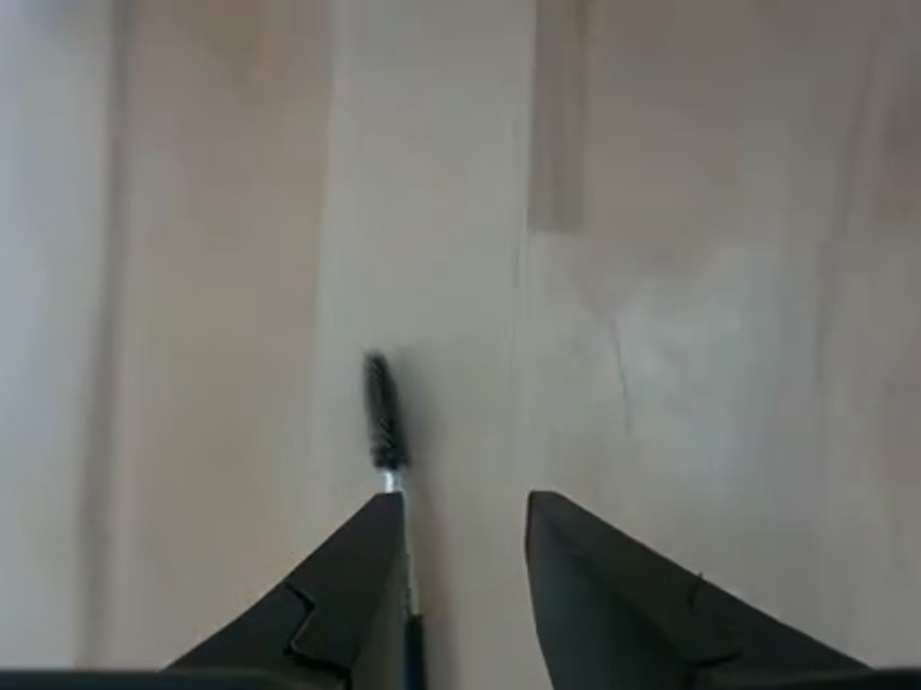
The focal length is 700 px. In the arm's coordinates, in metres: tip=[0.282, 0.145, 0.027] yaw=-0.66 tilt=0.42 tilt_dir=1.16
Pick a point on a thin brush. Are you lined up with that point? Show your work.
Thin brush: at (385, 416)
Going straight down, the gripper lands at: (473, 496)
Gap right in the picture ≈ -0.018 m
Gap up in the picture ≈ 0.017 m
Picture right, in the arm's axes = (cos(yaw), sin(yaw)) = (cos(-0.66), sin(-0.66)) = (0.790, -0.613)
Picture up, in the arm's axes = (-sin(yaw), cos(yaw)) = (0.613, 0.790)
Move = gap right × picture right + gap up × picture up = -0.018 × (0.790, -0.613) + 0.017 × (0.613, 0.790) = (-0.004, 0.024) m
Target = tip + move = (0.282, 0.145) + (-0.004, 0.024) = (0.278, 0.169) m
Length of the move = √((-0.004)² + 0.024²) = 0.024 m
Lined up (within 0.02 m)? 0.024 ≥ 0.02, so no
